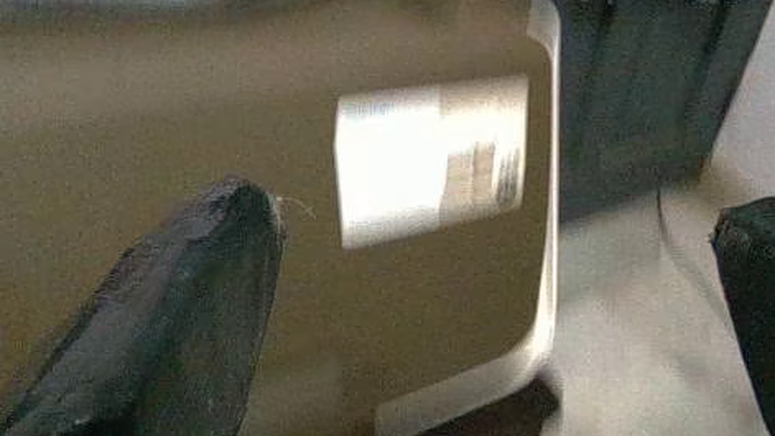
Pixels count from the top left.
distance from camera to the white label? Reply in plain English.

I'd estimate 30.5 centimeters.

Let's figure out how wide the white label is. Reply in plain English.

Best guess: 6.7 centimeters.

